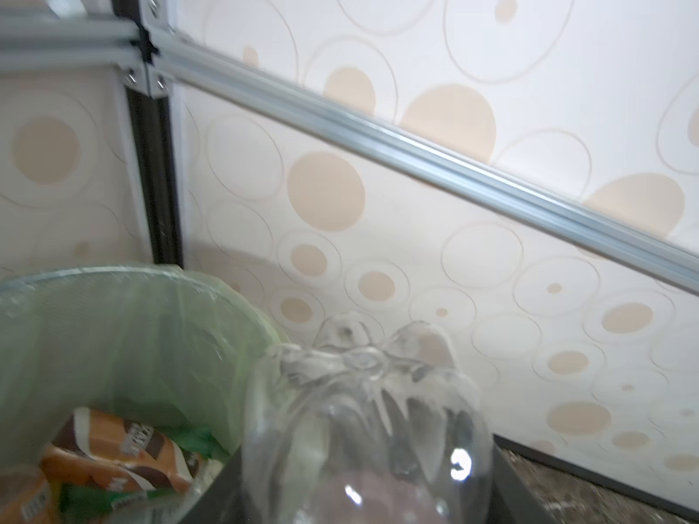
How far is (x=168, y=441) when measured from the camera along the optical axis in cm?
34.7

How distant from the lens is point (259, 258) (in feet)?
1.571

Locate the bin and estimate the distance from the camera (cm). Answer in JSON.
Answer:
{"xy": [86, 316], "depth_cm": 26.6}

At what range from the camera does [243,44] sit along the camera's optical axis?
0.314 m

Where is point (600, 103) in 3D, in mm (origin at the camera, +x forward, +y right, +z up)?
(264, 238, 140)

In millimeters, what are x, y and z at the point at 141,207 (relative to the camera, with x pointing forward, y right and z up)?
(422, -285, 70)

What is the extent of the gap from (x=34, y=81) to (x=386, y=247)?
1.222 ft

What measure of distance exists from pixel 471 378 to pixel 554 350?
145 mm

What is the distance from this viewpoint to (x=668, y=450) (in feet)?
1.695

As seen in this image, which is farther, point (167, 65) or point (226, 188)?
point (226, 188)

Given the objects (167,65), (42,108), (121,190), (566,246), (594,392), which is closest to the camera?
(42,108)

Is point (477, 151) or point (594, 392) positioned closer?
point (477, 151)

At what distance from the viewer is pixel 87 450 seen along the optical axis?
301 millimetres

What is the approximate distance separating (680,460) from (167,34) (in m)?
1.013

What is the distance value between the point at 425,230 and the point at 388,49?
7.72 inches

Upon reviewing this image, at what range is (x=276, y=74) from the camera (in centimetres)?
32.1

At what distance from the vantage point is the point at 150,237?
0.453m

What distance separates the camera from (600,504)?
1.706 ft
